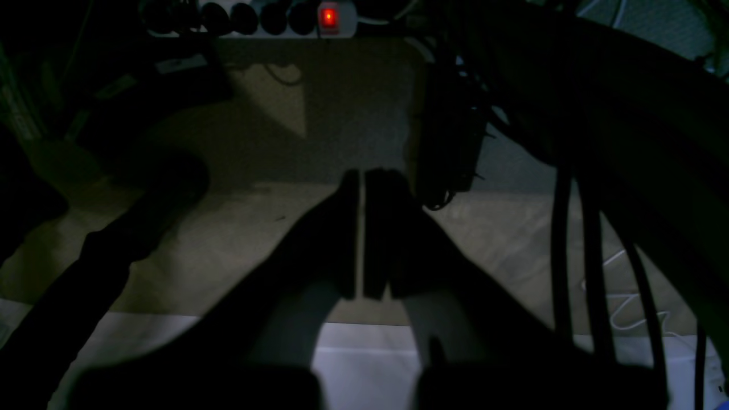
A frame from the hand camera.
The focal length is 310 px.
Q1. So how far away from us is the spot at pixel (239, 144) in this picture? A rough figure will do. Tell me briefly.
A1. 0.36 meters.

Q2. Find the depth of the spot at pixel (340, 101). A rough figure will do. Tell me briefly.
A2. It's 0.33 meters away.

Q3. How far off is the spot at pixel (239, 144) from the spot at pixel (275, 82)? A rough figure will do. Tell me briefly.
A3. That's roughly 0.09 meters.

